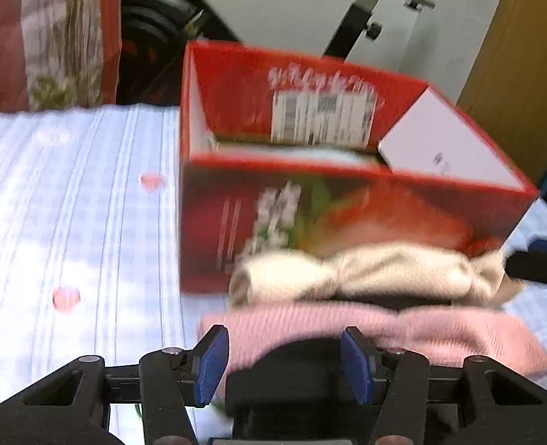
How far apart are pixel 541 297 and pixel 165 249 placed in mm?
424

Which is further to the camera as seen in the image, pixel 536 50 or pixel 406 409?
pixel 536 50

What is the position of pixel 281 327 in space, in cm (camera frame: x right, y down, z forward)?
(0.5, 6.2, 21.9)

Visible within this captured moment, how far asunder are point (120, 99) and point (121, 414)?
107.7 cm

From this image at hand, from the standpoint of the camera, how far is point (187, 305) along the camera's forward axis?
0.922 ft

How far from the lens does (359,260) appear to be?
0.878 feet

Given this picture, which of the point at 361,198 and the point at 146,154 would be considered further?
the point at 146,154

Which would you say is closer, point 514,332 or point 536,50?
point 514,332

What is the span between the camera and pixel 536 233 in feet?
1.534

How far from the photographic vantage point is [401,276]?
0.887ft

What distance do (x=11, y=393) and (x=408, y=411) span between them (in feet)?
0.839

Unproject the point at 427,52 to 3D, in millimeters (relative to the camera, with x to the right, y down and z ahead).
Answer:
(489, -554, 1056)

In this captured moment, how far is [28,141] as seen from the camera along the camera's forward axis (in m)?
0.401

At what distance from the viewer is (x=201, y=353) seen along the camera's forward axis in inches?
4.07

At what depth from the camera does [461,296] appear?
0.289m

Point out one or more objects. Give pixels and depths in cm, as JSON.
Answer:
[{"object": "table", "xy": [13, 231], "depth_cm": 29.4}, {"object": "red cardboard box", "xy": [341, 216], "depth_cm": 25.5}]

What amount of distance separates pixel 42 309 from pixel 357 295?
24.3 cm

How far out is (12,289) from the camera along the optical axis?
252 millimetres
